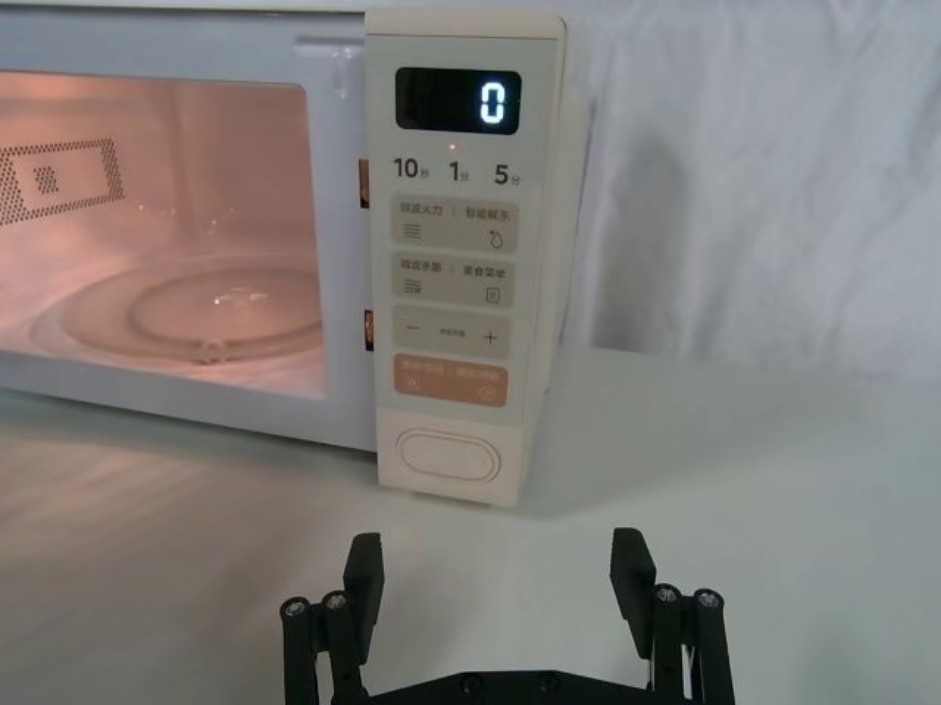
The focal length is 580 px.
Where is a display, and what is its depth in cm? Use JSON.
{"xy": [458, 102], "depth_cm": 23.7}
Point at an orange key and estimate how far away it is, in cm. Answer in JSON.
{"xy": [449, 385], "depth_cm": 29.5}
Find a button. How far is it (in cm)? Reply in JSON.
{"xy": [449, 456], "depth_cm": 31.4}
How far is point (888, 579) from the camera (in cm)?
30.4
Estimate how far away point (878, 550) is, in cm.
32.3
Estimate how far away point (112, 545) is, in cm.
30.0
